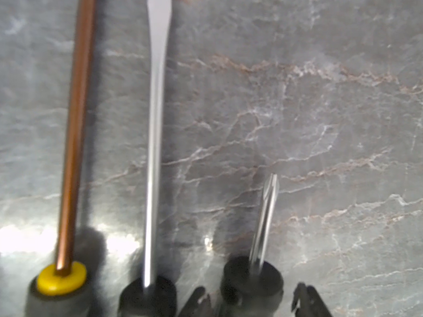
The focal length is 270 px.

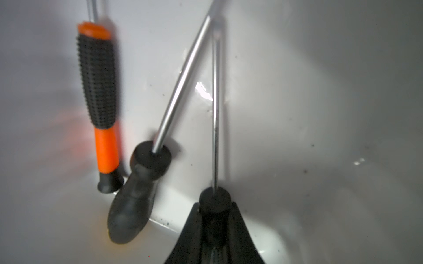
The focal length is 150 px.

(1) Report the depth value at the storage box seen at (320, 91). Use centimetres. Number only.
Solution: 7.0
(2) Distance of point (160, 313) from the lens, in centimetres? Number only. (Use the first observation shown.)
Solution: 10.0
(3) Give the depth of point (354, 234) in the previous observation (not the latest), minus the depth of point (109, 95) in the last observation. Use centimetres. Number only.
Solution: 4.4
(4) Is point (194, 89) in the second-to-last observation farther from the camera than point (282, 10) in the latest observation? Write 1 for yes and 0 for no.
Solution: 1
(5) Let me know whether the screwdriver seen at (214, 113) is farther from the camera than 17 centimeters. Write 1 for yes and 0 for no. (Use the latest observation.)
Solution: 0
